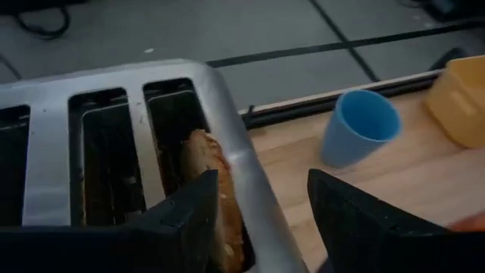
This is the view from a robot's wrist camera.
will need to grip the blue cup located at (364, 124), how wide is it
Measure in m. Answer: 0.102 metres
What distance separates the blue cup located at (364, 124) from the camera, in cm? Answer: 33.3 centimetres
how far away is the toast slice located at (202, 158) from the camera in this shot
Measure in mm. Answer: 139 millimetres
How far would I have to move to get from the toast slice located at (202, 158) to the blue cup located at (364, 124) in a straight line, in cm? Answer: 27.1 centimetres
